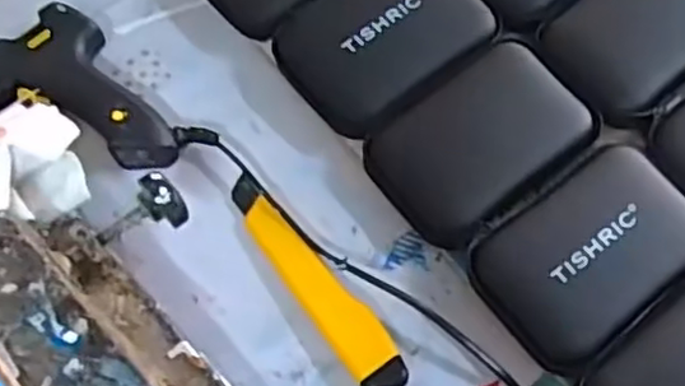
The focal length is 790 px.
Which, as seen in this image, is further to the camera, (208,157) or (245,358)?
(208,157)

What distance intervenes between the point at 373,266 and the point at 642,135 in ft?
0.619

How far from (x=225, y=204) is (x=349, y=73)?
11.4 centimetres

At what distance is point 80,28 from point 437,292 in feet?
0.963

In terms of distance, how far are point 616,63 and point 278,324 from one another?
269mm

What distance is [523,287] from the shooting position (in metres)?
0.430

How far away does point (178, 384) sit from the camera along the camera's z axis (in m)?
0.432

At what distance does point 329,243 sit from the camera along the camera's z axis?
49.0 cm

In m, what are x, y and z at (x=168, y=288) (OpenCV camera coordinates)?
(-0.102, 0.058, 0.489)

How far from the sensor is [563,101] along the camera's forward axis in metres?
0.486

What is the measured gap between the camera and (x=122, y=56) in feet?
1.878

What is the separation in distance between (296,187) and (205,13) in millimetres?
156

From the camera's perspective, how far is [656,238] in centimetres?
43.2

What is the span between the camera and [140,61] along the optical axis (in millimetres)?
570

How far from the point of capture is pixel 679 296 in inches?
16.52

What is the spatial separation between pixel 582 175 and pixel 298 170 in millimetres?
179

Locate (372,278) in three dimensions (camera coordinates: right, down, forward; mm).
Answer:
(20, 52, 477)

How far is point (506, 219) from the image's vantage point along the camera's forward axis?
0.457 m

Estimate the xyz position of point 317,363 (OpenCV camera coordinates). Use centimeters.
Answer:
(-1.3, 10.0, 46.3)
